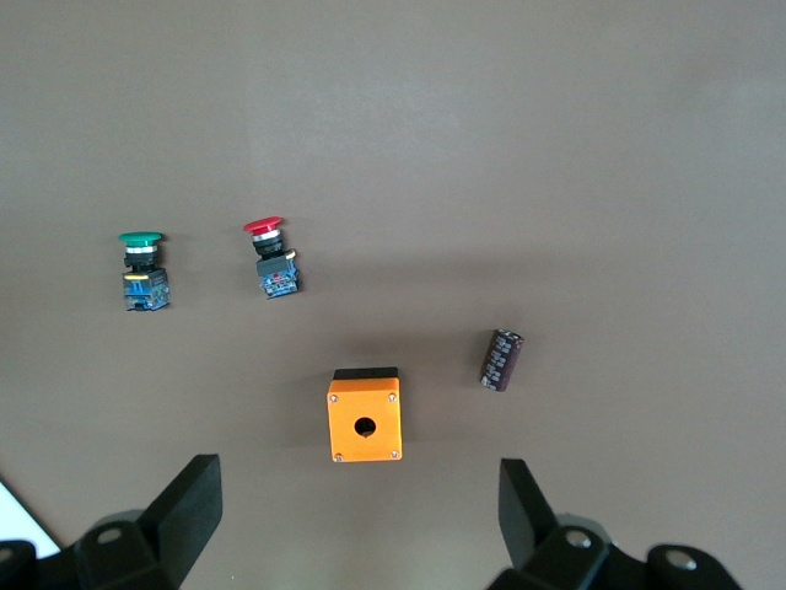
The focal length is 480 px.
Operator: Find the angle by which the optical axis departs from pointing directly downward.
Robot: 14°.
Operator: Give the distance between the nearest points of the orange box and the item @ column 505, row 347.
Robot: 0.090 m.
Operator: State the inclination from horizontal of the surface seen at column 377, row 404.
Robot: 6°.
